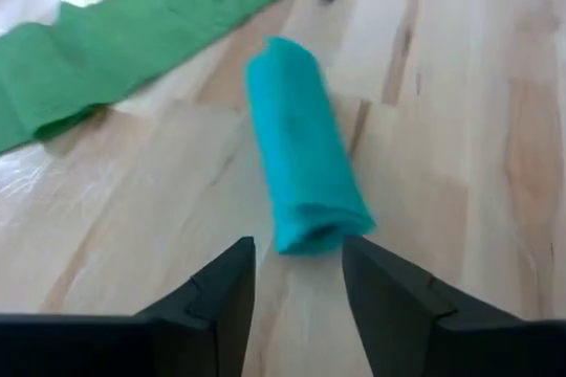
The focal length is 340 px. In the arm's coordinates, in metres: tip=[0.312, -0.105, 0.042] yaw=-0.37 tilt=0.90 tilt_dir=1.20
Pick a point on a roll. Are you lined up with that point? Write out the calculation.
Roll: pixel (309, 224)
Spot straight below the gripper: (286, 292)
Gap right in the picture ~ 0.008 m
Gap up in the picture ~ 0.018 m
Picture right, in the arm's axes = (cos(yaw), sin(yaw)) = (cos(-0.37), sin(-0.37)) = (0.932, -0.362)
Picture up, in the arm's axes = (-sin(yaw), cos(yaw)) = (0.362, 0.932)
Move = gap right * picture right + gap up * picture up = 0.008 * (0.932, -0.362) + 0.018 * (0.362, 0.932) = (0.014, 0.014) m
New position = tip + move = (0.312, -0.105) + (0.014, 0.014) = (0.326, -0.091) m
Length of the move = sqrt(0.014**2 + 0.014**2) = 0.01980 m
Lined up (within 0.02 m)? 0.01980 < 0.02, so yes
